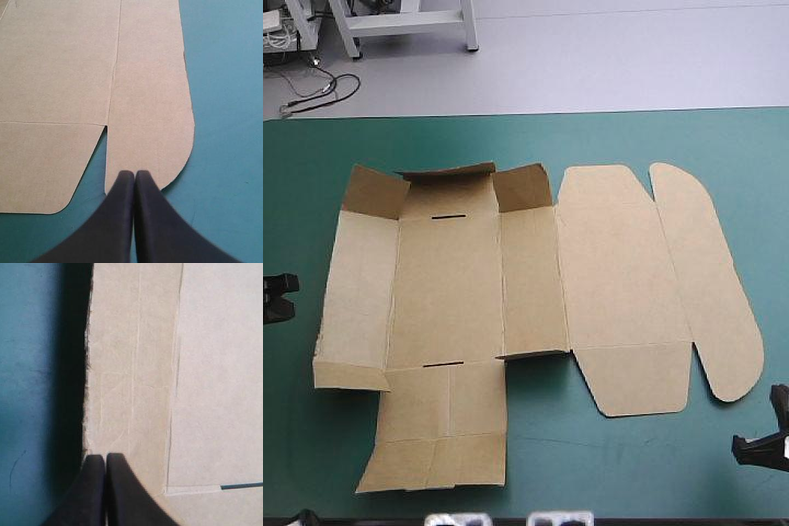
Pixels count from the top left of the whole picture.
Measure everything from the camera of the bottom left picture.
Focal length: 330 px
Prompt: From the tips of the fingers, how far forward along the approach axis is the box seen at (226, 381)?
(A) 33 cm
(B) 16 cm
Response: B

Prompt: left or right of the jaws: the box seen at (226, 381)
(A) right
(B) left
Response: A

